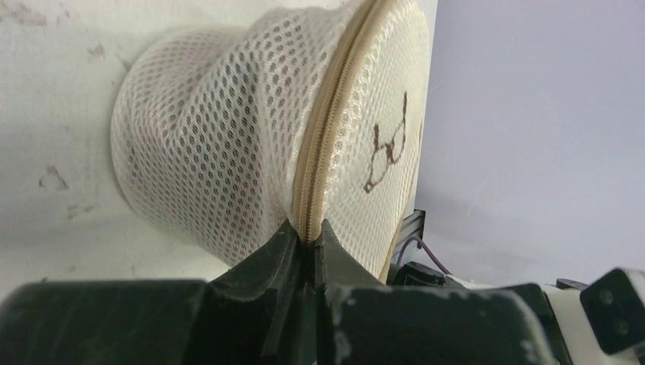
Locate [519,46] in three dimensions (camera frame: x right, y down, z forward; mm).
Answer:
(369, -260, 605)

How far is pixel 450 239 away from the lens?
2.399 feet

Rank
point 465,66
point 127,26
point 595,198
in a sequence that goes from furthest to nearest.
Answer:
point 465,66 > point 595,198 > point 127,26

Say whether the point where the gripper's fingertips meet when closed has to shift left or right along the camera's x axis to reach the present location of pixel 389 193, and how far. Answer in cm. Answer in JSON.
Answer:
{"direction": "right", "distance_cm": 4.5}

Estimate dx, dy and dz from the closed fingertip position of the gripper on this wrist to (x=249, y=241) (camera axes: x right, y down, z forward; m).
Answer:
(-0.030, 0.010, 0.012)

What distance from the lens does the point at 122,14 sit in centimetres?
18.5

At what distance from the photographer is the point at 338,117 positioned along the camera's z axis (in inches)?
4.57

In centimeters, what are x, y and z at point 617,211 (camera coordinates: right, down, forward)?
(51.6, 4.2, 56.4)

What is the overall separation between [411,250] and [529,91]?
388 millimetres

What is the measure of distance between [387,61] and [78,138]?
6.58 inches

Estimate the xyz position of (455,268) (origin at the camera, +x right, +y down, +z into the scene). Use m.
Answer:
(0.303, 0.182, 0.734)

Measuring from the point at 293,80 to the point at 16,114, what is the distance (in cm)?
13.8

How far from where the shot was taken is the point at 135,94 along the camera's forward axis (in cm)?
18.3

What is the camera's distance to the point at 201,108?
150mm

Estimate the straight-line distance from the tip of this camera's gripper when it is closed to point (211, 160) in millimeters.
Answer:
55

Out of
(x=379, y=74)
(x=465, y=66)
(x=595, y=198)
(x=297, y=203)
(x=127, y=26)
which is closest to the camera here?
(x=297, y=203)

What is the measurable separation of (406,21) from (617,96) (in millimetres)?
604

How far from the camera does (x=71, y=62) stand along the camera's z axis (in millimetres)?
169

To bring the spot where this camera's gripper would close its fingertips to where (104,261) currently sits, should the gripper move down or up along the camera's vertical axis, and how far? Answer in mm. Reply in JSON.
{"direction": "down", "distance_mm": 29}

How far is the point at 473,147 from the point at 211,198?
0.637 m

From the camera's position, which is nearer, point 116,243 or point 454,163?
point 116,243

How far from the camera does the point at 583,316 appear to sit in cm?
20.9

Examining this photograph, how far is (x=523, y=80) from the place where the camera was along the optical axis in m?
0.610

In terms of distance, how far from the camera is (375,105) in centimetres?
15.0

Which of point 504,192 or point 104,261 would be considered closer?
point 104,261

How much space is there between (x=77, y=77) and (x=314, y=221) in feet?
0.507

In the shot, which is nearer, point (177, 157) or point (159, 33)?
point (177, 157)
